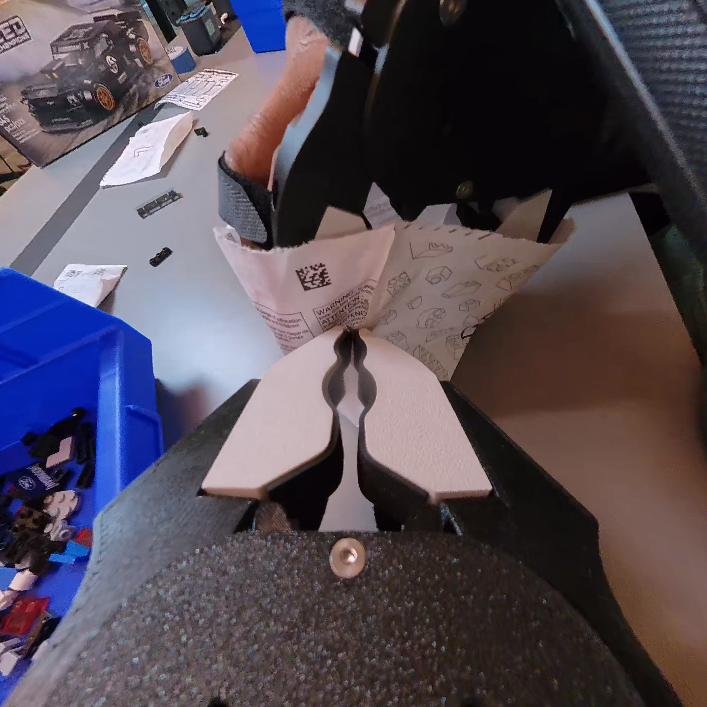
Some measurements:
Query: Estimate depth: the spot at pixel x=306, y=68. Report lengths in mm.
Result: about 88 millimeters
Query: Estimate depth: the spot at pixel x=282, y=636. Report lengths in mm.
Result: about 41 millimeters
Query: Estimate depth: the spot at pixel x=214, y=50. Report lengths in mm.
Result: about 601 millimeters
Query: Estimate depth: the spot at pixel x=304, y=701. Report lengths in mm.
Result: about 36 millimeters
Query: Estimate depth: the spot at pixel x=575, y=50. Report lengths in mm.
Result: about 77 millimeters
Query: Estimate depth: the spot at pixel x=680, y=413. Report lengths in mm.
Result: about 150 millimeters
